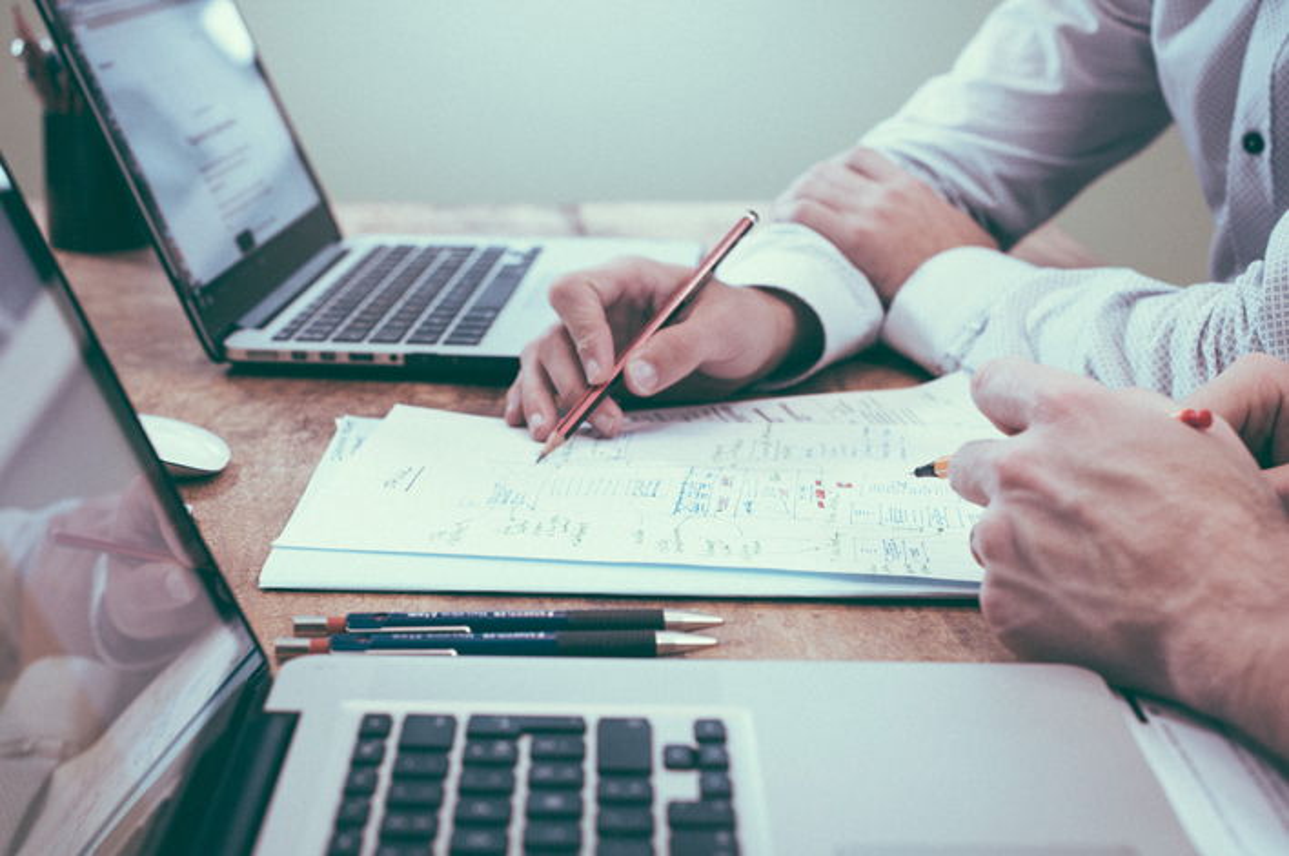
Before I pick it up, is the shirt cuff at (811, 286) wider than 20 centimeters?
(1) Yes
(2) No
Answer: (2) No
What's the biggest dimension of the pen at (505, 645)?
(1) 22.8 centimeters
(2) 12.6 centimeters
Answer: (2) 12.6 centimeters
farther from camera: the laptop keyboard at (414, 295) or the handwritten note at (670, 489)?
(1) the laptop keyboard
(2) the handwritten note
Answer: (1) the laptop keyboard
In this picture, how far from the camera is the pencil at (1182, 416)?
(1) 6.0 centimeters
(2) 10.0 centimeters
(3) 27.8 centimeters
(4) 16.7 centimeters
Answer: (3) 27.8 centimeters
